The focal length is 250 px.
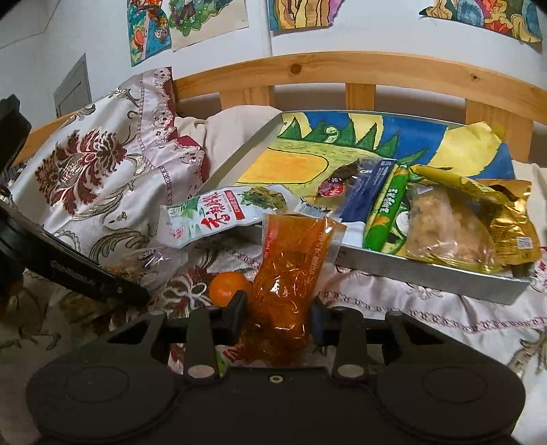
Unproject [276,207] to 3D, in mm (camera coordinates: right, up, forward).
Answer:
(0, 28, 243)

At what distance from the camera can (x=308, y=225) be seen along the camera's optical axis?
14.9 centimetres

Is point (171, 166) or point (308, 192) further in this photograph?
point (171, 166)

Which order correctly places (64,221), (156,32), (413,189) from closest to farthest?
(413,189) → (64,221) → (156,32)

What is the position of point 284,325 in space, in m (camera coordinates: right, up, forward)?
(0.004, -0.044, 0.123)

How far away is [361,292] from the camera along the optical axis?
0.19m

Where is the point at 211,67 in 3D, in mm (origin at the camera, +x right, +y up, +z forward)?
(-154, 402, 500)

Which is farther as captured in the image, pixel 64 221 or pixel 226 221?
pixel 64 221

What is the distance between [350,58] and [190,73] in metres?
0.43

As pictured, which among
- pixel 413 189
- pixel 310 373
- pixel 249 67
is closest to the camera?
pixel 310 373

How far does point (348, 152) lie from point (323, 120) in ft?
0.28

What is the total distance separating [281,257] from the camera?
144 mm

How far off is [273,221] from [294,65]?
13.19 inches

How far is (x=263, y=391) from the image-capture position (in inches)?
1.98

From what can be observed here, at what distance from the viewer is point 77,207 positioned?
1.012 feet

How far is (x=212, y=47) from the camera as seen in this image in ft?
1.52

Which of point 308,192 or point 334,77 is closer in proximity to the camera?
point 308,192

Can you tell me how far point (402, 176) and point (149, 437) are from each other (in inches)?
11.16

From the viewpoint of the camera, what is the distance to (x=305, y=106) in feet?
1.30

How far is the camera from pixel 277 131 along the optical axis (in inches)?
15.93

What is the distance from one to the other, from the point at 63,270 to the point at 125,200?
20.5 centimetres

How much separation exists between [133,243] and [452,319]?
328 millimetres

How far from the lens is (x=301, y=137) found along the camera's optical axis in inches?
15.12
